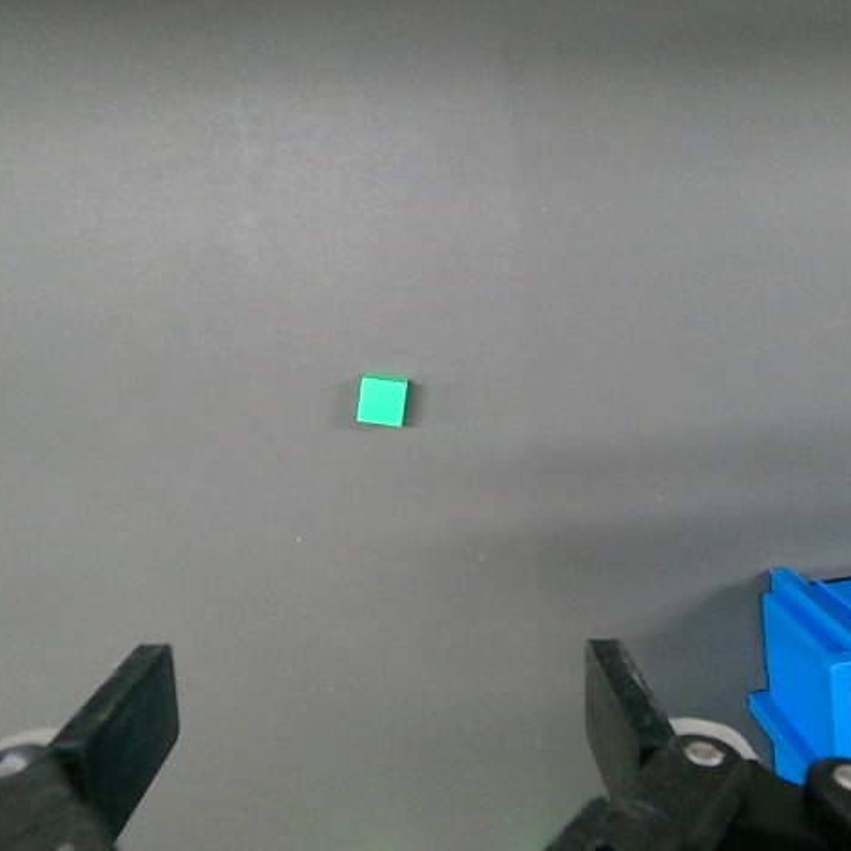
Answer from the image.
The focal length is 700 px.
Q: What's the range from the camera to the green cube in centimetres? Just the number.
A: 54.8
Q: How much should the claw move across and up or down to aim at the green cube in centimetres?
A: left: 2.5; up: 5.2
